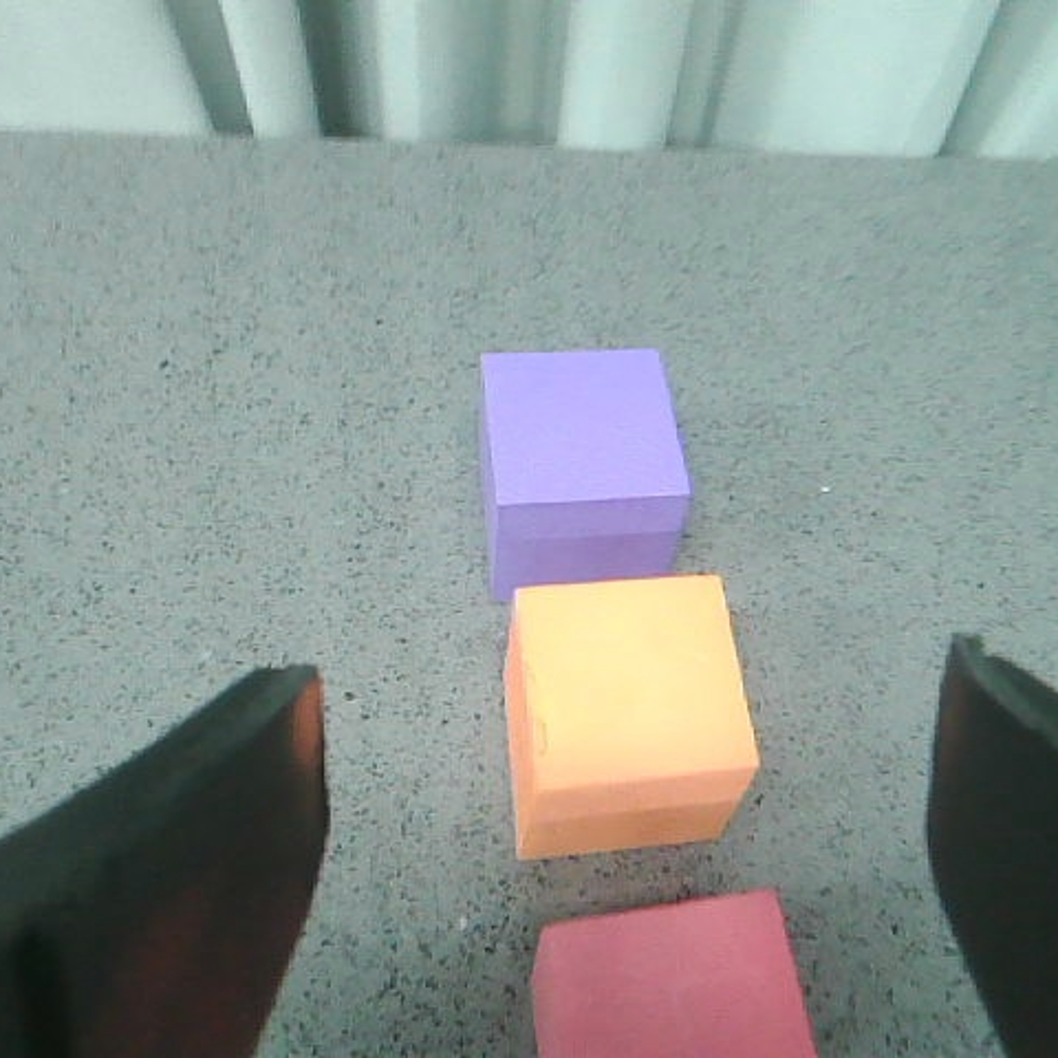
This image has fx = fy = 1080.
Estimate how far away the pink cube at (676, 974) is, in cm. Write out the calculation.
Physical size ≈ 6.2 cm
Edge pixels: (534, 974), (796, 974)
Size in pixels = 796 − 534 = 262 px
Depth = focal length × physical size ÷ size in pixels = 1080 × 6.2 ÷ 262 = 25.6 cm
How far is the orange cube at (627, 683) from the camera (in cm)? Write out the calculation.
Physical size ≈ 7.7 cm
Edge pixels: (619, 581), (641, 845)
Size in pixels = √((641 − 619)² + (845 − 581)²) = 265 px
Depth = focal length × physical size ÷ size in pixels = 1080 × 7.7 ÷ 265 = 31.4 cm
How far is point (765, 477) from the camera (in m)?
0.416
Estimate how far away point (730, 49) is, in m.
0.524
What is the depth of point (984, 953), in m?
0.105
